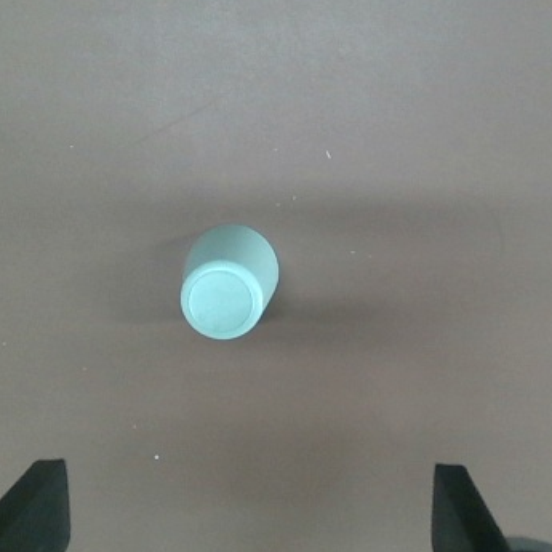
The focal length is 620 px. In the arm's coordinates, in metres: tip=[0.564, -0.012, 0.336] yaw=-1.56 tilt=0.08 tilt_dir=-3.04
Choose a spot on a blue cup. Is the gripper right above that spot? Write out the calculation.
Blue cup: at (232, 268)
Going straight down, the gripper lands at: (277, 244)
Error right in the picture ≈ -0.028 m
Error up in the picture ≈ 0.000 m
Picture right, in the arm's axes = (cos(yaw), sin(yaw)) = (cos(-1.56), sin(-1.56)) = (0.011, -1.000)
Picture up, in the arm's axes = (-sin(yaw), cos(yaw)) = (1.000, 0.011)
Move = error right × picture right + error up × picture up = -0.028 × (0.011, -1.000) + 0.000 × (1.000, 0.011) = (0.000, 0.028) m
Goal = tip + move = (0.564, -0.012) + (0.000, 0.028) = (0.564, 0.016) m
Length of the move = √(0.000² + 0.028²) = 0.028 m
Lined up (within 0.02 m)? 0.028 ≥ 0.02, so no
